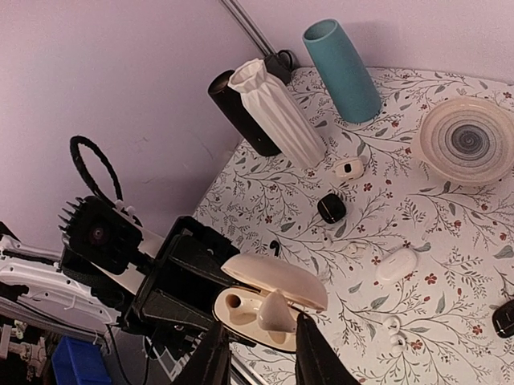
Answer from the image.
- Is it untrue that the teal vase is not left of the black cylinder seen at (x=227, y=99)?
= no
- Looking from the bottom of the picture upward, is the lid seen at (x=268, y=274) seen earlier than the teal vase?
= yes
- Suppose a toss meant for the teal vase hit the black cylinder seen at (x=227, y=99) instead. Did it go wide to the left or right of the target, as seen by the camera?
= left
- Would the black cylinder seen at (x=227, y=99) have a smaller row number than the lid in an image array where row 0 is the top?
= yes
- If the teal vase and the lid were moved into a crowded drawer, which would need the larger clear patch, the teal vase or the lid?
= the teal vase
- Held at the same distance in front of a wrist camera, which would block more of the view, the teal vase or the lid?
= the teal vase
